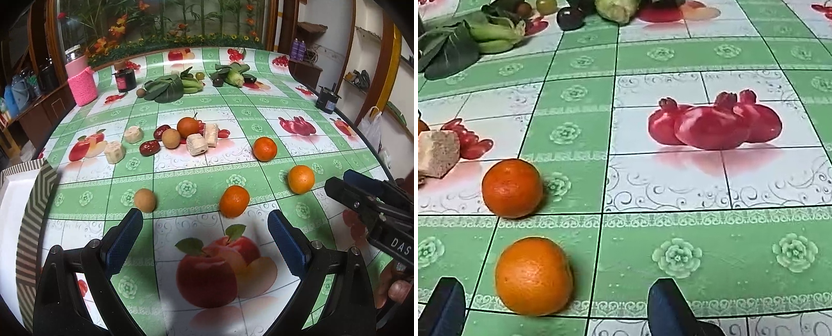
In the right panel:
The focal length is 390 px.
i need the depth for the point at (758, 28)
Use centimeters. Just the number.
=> 35.3
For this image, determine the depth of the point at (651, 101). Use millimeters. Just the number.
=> 276
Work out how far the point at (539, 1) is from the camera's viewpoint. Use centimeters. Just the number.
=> 43.4
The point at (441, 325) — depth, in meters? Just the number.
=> 0.084
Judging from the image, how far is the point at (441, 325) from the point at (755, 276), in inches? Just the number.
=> 5.3
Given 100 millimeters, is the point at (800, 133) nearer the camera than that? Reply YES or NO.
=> NO
